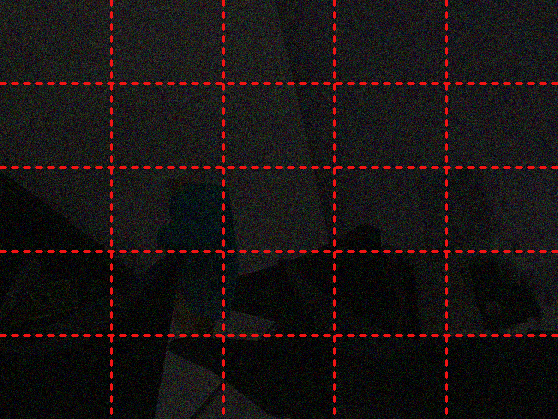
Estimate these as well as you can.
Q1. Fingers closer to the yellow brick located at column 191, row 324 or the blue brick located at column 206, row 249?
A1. blue brick

